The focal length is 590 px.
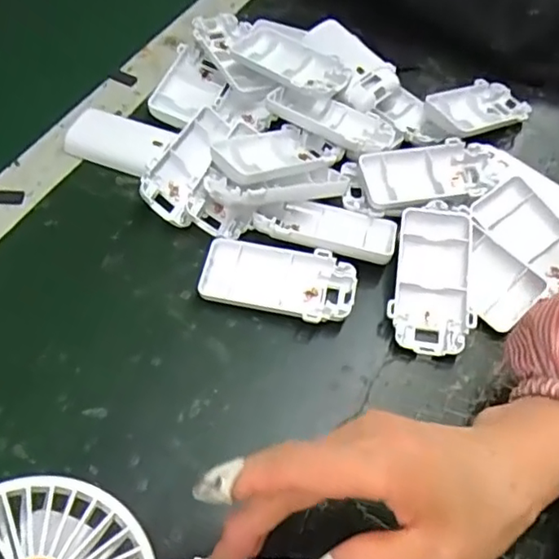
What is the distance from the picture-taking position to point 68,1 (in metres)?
1.24

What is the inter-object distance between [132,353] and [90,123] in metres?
0.20

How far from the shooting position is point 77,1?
1.25 metres

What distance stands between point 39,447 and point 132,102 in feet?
0.93

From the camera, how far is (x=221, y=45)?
0.51 m

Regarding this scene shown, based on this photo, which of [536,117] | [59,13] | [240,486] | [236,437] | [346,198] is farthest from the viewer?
[59,13]

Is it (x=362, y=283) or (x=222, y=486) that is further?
(x=362, y=283)

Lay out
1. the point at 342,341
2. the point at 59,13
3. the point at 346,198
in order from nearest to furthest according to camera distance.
1. the point at 342,341
2. the point at 346,198
3. the point at 59,13

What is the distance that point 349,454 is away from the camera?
0.22 metres

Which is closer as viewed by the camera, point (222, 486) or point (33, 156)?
point (222, 486)

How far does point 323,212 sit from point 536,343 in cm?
17.6

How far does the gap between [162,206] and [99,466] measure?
175 mm

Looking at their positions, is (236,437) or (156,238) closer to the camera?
(236,437)

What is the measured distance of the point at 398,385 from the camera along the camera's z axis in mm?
351

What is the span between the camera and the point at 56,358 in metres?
0.34

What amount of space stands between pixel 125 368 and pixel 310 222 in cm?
15.9

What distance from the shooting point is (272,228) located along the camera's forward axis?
381 millimetres

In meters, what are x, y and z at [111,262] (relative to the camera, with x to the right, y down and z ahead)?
(-0.109, -0.011, 0.384)

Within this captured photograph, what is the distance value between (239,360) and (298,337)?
0.04m

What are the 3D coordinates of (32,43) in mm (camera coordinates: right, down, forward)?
(-554, -529, 1326)

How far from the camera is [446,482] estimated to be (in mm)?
219

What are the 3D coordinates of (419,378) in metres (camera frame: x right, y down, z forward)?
(0.084, 0.059, 0.354)

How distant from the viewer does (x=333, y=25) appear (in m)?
0.49
